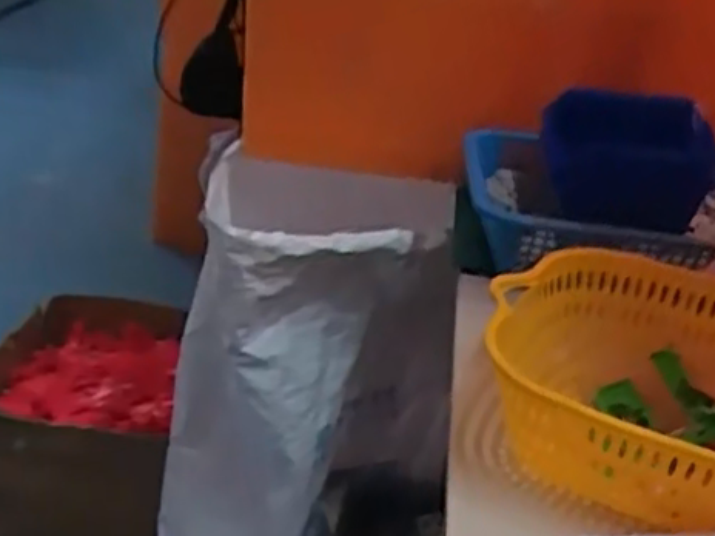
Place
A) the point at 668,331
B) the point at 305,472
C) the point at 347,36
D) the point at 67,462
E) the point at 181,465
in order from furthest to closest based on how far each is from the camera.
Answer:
1. the point at 67,462
2. the point at 181,465
3. the point at 305,472
4. the point at 347,36
5. the point at 668,331

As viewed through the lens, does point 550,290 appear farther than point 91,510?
No

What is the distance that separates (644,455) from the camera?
0.462 m

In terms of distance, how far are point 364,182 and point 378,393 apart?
27.2 centimetres

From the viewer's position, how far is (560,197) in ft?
2.564

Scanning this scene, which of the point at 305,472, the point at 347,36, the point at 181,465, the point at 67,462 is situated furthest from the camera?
the point at 67,462

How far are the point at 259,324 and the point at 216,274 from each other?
0.195 feet

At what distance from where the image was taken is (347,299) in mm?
940

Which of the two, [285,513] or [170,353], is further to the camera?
[170,353]

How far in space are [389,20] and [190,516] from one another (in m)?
0.632

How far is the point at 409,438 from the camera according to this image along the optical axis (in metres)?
1.060

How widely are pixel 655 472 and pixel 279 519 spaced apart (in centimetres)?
60.0

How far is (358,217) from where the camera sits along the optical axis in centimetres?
86.4

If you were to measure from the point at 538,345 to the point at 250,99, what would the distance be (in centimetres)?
44.8

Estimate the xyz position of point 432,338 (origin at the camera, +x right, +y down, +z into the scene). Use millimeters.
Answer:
(80, 75, 1015)

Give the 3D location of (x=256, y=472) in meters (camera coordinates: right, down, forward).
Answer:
(-0.103, 0.209, 0.984)

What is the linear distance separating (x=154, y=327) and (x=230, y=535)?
1.693 feet

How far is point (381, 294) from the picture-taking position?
95.3cm

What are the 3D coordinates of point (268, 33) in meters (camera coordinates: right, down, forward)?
(-0.074, -0.197, 0.807)

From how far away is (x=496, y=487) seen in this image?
20.52 inches

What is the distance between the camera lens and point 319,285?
2.918ft

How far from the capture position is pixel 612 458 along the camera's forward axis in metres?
0.471

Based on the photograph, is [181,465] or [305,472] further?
[181,465]
